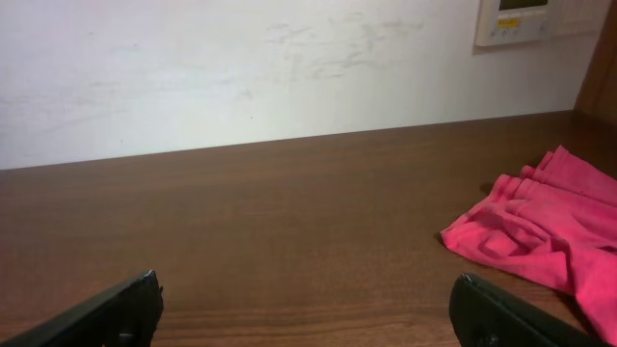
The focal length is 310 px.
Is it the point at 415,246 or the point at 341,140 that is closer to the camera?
the point at 415,246

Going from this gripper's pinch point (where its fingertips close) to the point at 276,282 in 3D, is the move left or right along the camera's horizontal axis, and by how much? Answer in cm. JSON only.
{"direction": "left", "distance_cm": 3.0}

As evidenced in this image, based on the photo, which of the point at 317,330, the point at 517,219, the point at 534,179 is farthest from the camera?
the point at 534,179

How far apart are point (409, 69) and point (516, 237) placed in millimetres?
376

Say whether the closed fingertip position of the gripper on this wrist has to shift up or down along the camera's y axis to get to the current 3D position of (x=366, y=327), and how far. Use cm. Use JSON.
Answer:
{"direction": "down", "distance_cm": 9.7}

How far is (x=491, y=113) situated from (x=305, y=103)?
15.18 inches

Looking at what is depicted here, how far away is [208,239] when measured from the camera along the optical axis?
38.7 centimetres

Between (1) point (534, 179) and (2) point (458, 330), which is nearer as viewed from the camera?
(2) point (458, 330)

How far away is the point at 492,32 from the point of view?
57.1 cm

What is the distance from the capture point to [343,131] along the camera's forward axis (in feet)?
2.102

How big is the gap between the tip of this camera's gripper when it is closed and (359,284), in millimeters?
230

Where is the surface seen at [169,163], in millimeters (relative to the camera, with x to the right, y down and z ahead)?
(-260, -17, 594)

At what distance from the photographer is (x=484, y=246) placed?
326 millimetres

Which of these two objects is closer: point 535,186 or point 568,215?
point 568,215

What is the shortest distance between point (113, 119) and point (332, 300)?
54.8 cm

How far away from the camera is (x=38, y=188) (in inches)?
21.89

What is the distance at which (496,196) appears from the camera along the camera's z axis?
1.290 feet

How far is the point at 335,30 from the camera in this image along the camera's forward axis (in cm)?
55.4

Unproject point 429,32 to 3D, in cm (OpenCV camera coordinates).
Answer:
(22.5, -25.5, 56.5)

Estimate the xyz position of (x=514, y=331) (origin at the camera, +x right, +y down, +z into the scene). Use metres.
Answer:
(0.046, 0.035, 0.068)

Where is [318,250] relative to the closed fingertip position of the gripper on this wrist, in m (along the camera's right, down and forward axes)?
(0.015, 0.053, 0.258)

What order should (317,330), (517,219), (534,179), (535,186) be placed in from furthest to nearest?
(534,179)
(535,186)
(517,219)
(317,330)

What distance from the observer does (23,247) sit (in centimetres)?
41.1

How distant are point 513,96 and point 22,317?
2.717ft

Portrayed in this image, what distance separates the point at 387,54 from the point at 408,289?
0.438 meters

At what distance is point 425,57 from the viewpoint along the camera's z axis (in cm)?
58.4

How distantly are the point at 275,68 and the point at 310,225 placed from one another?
0.322 metres
